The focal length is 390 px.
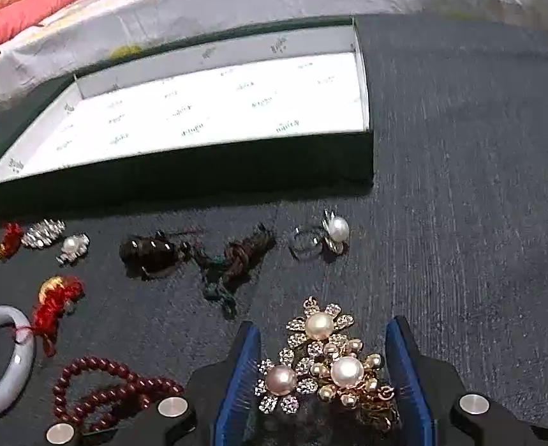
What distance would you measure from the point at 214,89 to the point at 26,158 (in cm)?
20.4

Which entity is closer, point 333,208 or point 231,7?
point 333,208

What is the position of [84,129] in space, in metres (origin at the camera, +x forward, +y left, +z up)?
(0.353, 0.192, 0.093)

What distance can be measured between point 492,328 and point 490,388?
27 mm

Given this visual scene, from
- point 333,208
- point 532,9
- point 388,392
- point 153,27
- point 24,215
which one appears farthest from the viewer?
point 153,27

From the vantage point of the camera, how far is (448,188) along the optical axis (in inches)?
7.78

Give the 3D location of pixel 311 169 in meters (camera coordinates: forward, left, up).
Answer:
(0.209, -0.020, 0.029)

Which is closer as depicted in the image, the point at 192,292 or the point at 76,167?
the point at 192,292

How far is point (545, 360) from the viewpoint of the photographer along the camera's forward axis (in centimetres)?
11.9

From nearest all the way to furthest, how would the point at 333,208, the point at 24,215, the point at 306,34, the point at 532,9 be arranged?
the point at 333,208, the point at 24,215, the point at 306,34, the point at 532,9

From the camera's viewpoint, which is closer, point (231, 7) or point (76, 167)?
point (76, 167)

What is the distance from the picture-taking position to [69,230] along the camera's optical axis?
240mm

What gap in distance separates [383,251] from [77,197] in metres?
0.201

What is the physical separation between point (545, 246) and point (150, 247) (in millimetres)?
197

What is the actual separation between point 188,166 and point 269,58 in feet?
0.676

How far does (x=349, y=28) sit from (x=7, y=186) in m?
0.326

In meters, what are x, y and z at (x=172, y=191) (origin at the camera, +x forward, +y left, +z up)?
(0.233, 0.062, 0.019)

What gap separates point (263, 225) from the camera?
0.196 m

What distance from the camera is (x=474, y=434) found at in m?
0.062

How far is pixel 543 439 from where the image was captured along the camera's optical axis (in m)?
0.058

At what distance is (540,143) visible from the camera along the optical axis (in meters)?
0.211

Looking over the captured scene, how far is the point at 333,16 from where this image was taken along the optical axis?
21.01 inches

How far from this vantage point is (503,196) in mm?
185
